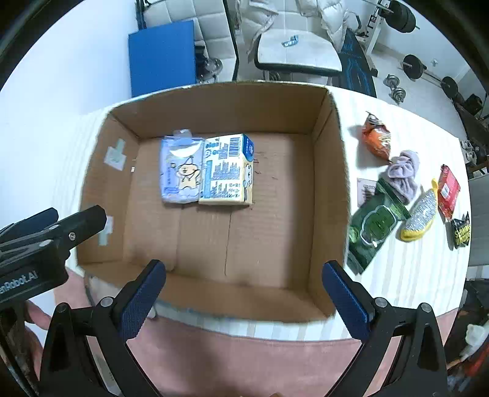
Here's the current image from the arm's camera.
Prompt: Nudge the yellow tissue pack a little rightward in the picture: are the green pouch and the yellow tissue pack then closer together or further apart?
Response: closer together

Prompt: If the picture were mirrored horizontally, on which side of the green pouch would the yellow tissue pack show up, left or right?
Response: right

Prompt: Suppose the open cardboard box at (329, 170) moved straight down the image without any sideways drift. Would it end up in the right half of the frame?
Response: yes

